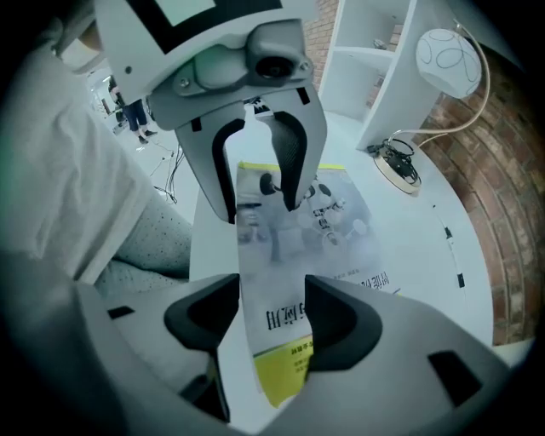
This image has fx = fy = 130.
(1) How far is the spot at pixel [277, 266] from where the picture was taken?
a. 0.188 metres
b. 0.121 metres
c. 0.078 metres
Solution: b
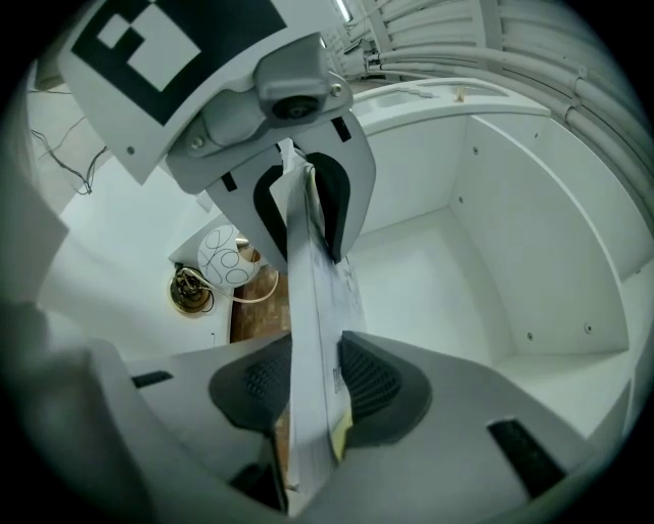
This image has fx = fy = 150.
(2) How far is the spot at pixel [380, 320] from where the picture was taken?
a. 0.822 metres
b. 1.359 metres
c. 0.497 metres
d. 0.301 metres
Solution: d
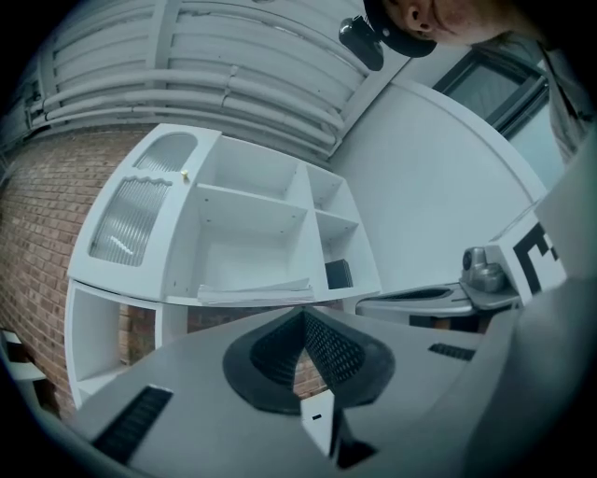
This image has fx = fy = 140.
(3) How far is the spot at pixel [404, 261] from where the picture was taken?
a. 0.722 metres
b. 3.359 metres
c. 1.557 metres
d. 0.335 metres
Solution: a
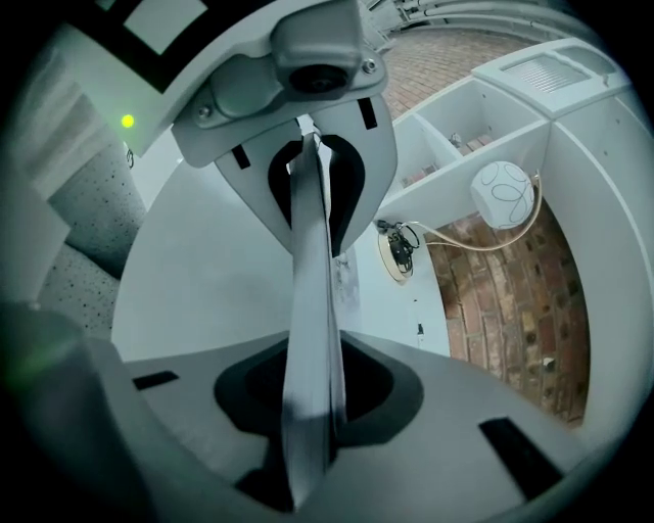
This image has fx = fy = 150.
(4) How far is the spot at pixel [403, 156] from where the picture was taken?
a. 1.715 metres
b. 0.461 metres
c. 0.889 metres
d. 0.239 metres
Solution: b
